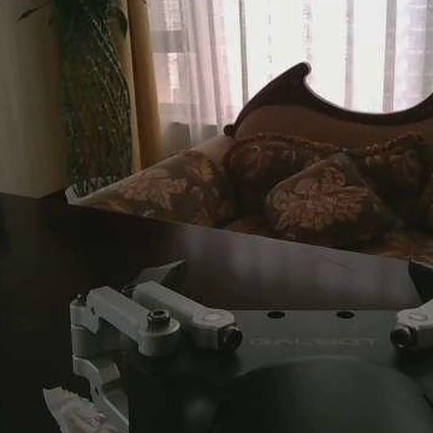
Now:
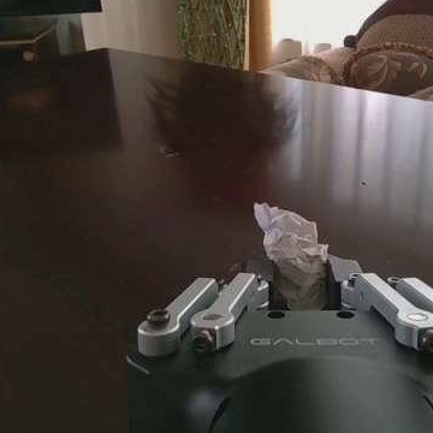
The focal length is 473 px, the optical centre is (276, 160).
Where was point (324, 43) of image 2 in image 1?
[210, 126]
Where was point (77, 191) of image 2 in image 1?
out of view
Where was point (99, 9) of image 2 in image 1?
out of view
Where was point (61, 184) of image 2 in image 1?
out of view
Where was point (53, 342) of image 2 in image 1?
out of view
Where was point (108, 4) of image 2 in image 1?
out of view
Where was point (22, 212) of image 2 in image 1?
out of view
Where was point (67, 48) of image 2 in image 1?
out of view
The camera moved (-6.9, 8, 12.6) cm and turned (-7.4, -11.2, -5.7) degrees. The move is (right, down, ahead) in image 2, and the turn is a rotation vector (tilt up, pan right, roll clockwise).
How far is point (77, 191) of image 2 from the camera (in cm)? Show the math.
In image 1: out of view, so can't triangulate
Depth ≈ 29.6 cm
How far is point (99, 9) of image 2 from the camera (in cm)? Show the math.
In image 1: out of view, so can't triangulate
Depth ≈ 216.8 cm
